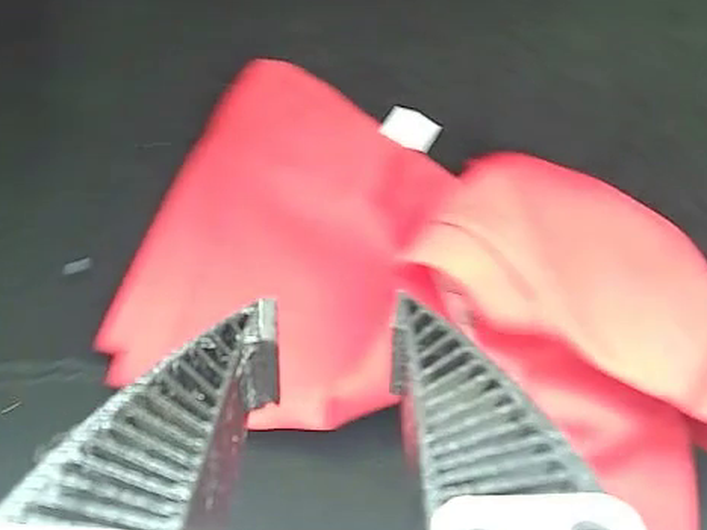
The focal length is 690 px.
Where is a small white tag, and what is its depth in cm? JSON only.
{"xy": [411, 127], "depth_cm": 34.0}
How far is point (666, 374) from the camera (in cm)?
27.5
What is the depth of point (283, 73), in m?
0.361
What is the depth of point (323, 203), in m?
0.343
